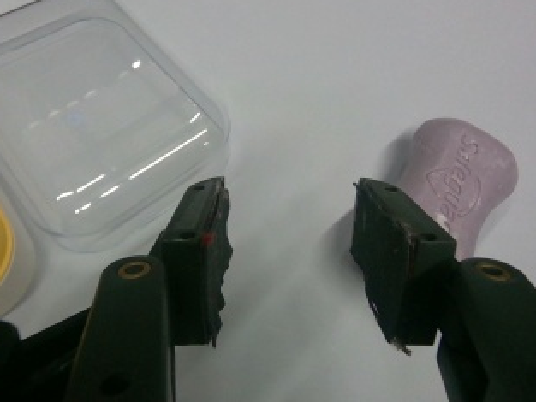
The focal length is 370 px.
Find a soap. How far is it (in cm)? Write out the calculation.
Pixel: (459, 185)
Edges: (408, 155), (494, 208)
Size in the image = sqrt((494 - 408)^2 + (208 - 155)^2) = 101 px
True size: about 4.2 cm
Distance = focal length * true size / size in the image = 370 * 4.2 / 101 = 15.4 cm
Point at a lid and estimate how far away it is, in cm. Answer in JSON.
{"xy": [86, 120], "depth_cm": 18.9}
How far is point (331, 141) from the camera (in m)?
0.196
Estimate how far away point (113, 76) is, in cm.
20.3
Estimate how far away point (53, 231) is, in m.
0.164
